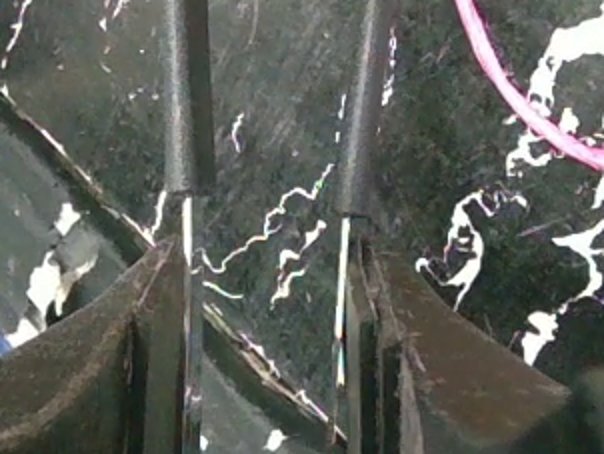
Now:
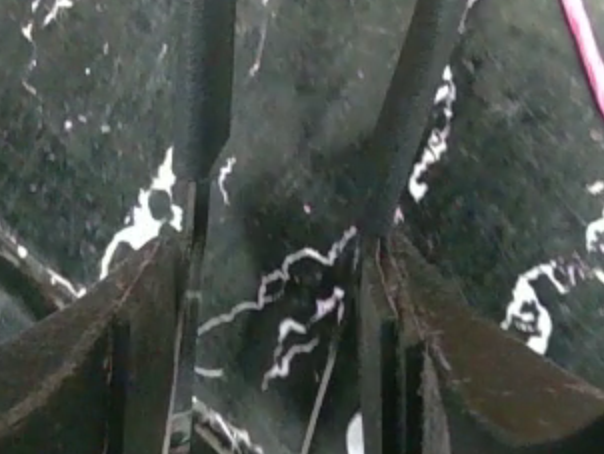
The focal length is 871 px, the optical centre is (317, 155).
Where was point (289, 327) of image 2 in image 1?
[286, 255]
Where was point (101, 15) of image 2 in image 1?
[149, 5]
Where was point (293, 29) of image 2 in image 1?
[277, 2]
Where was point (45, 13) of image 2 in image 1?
[113, 8]
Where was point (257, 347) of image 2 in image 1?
[265, 273]
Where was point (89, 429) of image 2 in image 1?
on the gripper
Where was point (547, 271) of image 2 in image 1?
[476, 197]
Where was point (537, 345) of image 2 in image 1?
[472, 265]
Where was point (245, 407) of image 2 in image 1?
[258, 325]
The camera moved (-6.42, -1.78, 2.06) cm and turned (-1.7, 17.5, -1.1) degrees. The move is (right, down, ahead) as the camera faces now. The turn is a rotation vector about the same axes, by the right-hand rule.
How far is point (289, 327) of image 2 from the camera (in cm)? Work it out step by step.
In image 1: (286, 255)
Lens distortion: small
Corrected for the turn = (286, 255) rotated by (1.7, -17.5, 1.1) degrees = (7, 231)
Parallax in x = 7 − 289 = -282 px
Pixels from centre = 7 − 317 = -310 px
Depth = (focal length × move right − pixels from centre × move ahead) / parallax = (871 × (-6.42) − (-310) × 2.06) / (-282) = (-5591.82 − (-638.6)) / (-282) = -4953.22 / (-282) = 17.6 cm
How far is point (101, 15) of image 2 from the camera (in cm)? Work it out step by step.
In image 1: (149, 5)
Lens distortion: small
Corrected for the turn = (149, 5) rotated by (1.7, -17.5, 1.1) degrees = (-153, -47)
Parallax in x = -153 − 101 = -254 px
Pixels from centre = -153 − 317 = -470 px
Depth = (focal length × move right − pixels from centre × move ahead) / parallax = (871 × (-6.42) − (-470) × 2.06) / (-254) = (-5591.82 − (-968.2)) / (-254) = -4623.62 / (-254) = 18.2 cm
